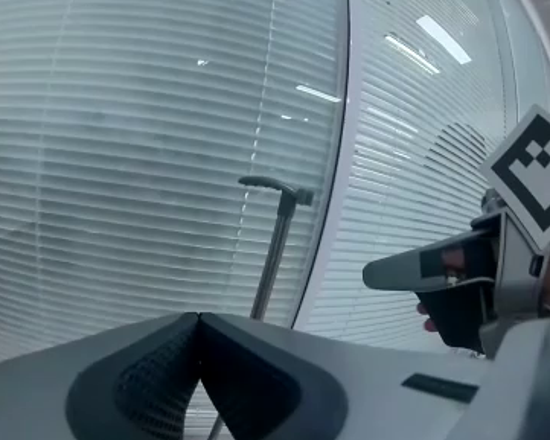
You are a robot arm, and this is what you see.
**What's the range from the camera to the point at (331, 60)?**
36 cm

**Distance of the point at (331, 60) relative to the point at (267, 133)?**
18 cm

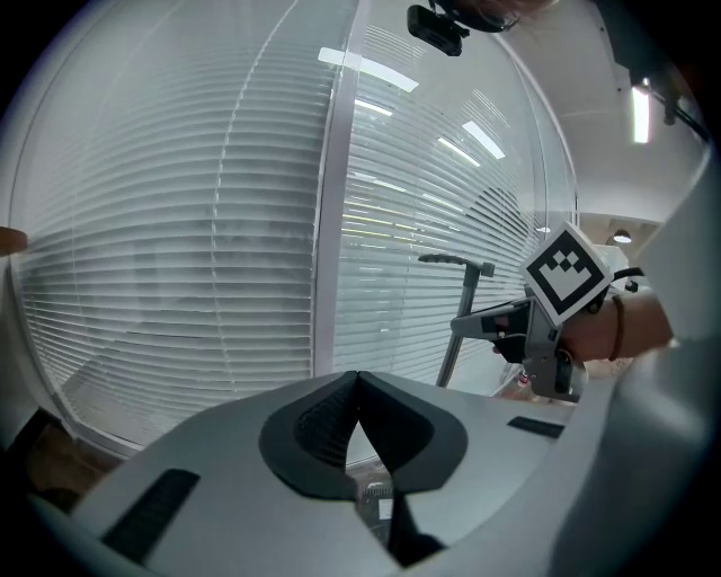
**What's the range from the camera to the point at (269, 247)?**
21 cm

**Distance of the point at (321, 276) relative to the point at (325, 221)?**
8 cm

